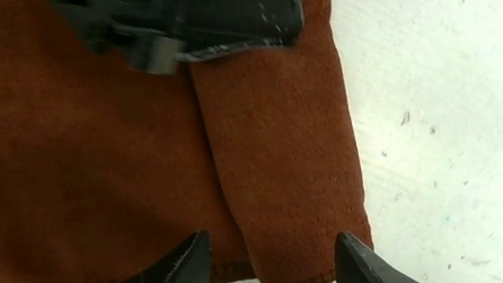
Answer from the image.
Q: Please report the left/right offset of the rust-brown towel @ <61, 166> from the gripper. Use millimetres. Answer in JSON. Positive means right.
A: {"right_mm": -84}
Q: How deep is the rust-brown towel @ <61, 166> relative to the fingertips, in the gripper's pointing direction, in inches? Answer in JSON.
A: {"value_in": 1.5}
